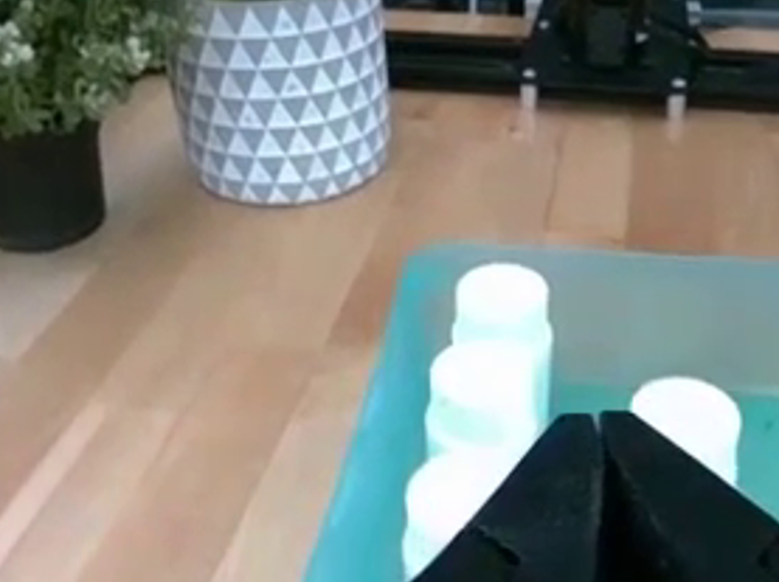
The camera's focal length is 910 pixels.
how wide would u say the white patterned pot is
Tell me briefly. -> Best guess: 12.5 centimetres.
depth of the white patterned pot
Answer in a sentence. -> The depth is 50.7 centimetres.
